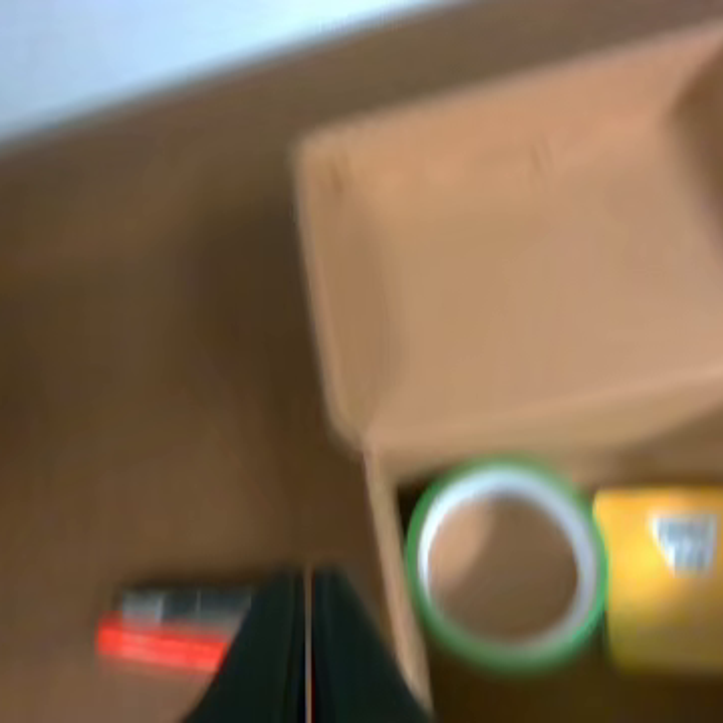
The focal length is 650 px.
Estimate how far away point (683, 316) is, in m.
0.267
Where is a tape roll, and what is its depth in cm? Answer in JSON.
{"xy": [487, 480], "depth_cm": 31.2}
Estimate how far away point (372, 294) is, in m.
0.302
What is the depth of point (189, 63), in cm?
52.5
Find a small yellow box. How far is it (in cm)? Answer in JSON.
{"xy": [697, 601], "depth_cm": 29.8}
